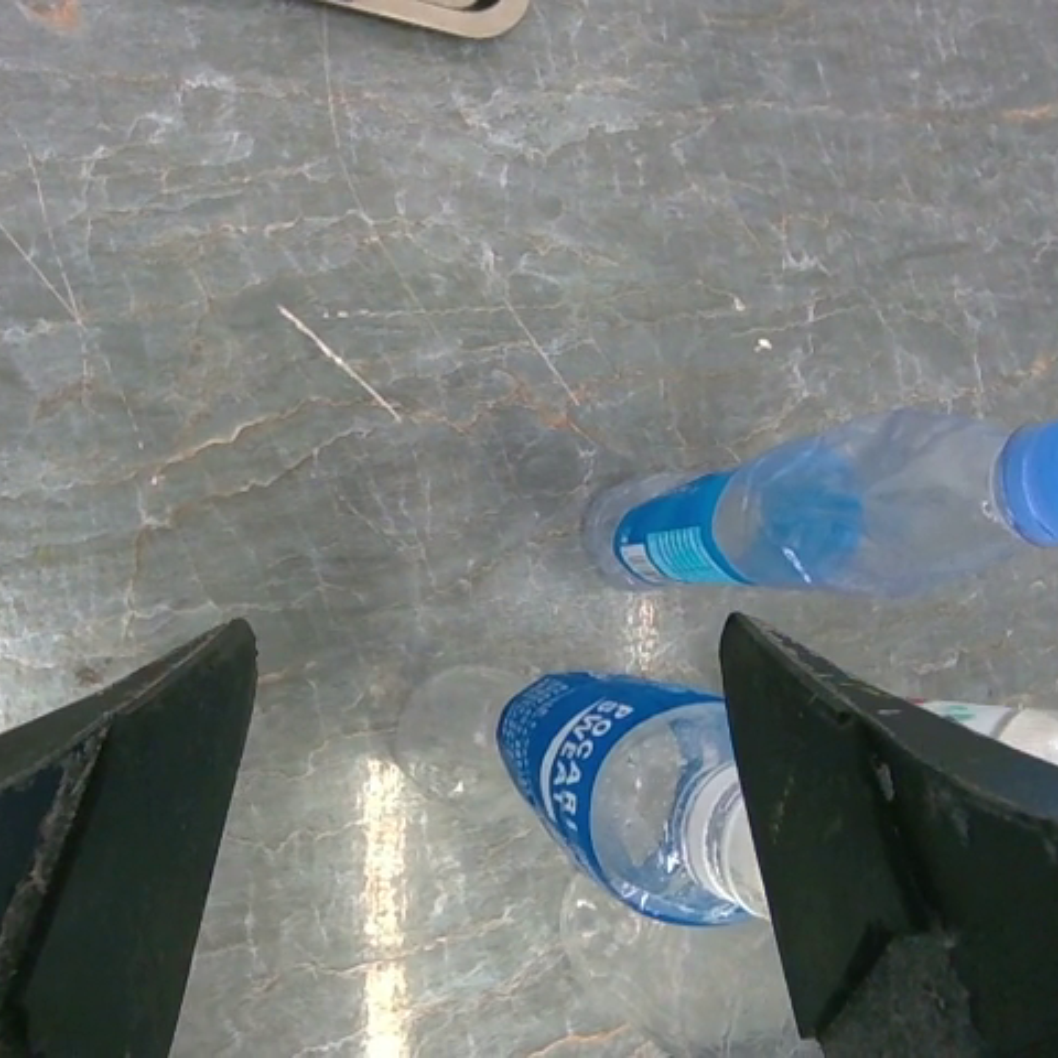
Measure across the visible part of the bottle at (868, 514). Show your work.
Physical span ≈ 5.8 cm
Endpoints: (844, 424), (891, 597)
Apparent span = sqrt((891 - 844)^2 + (597 - 424)^2) = 179 px
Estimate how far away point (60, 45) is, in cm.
32.8
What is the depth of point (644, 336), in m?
0.428
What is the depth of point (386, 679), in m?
0.360
